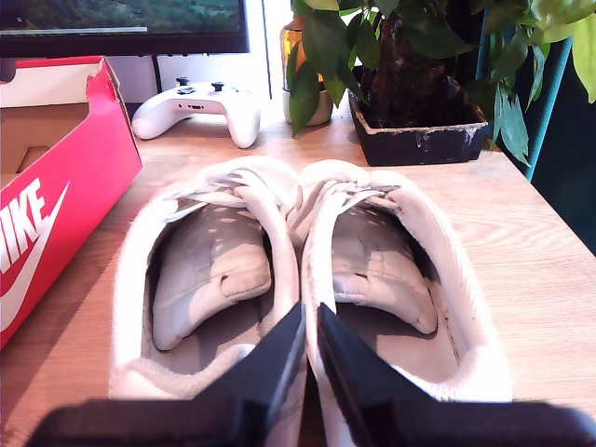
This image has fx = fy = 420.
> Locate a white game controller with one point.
(197, 104)
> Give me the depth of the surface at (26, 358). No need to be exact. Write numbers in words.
twenty-six centimetres
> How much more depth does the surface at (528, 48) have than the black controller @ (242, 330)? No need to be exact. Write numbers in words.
not in the image
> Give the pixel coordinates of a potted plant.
(419, 84)
